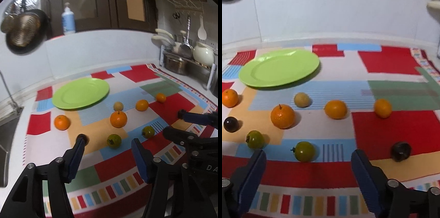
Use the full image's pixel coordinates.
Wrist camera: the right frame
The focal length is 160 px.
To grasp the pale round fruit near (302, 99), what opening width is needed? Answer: ~1.2 in.
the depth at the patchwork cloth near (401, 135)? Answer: ~8.8 in.
